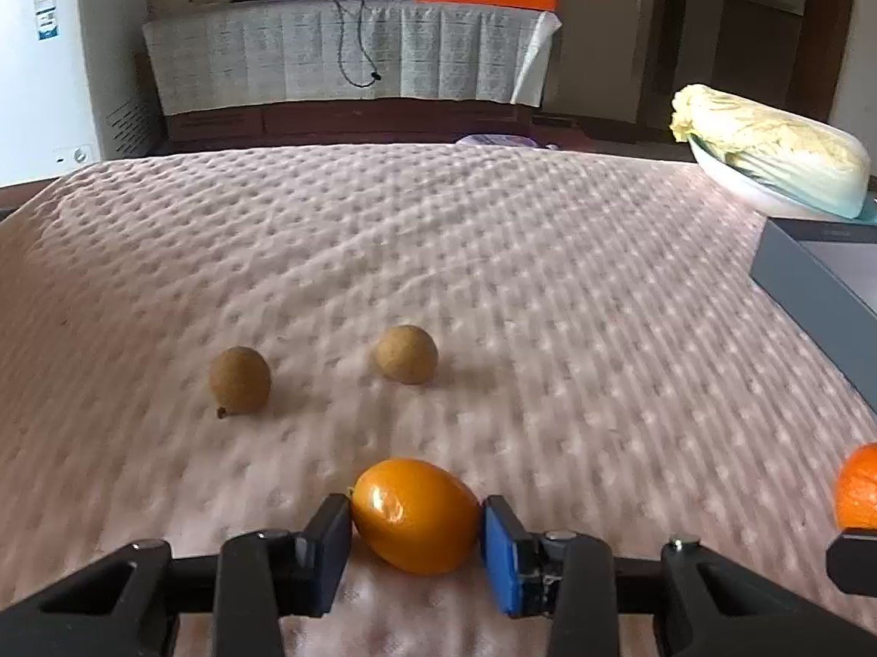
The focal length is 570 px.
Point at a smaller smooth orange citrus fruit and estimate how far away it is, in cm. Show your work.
Location: (416, 515)
Opposite edges: (355, 486), (473, 545)
Span in the image = √((473 - 355)² + (545 - 486)²) = 132 px
Actual span ≈ 3.6 cm
Distance from the camera = focal length · actual span / span in the image = 570 · 3.6 / 132 = 15.5 cm
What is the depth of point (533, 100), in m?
1.547
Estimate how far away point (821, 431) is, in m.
0.212
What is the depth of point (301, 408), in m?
0.215
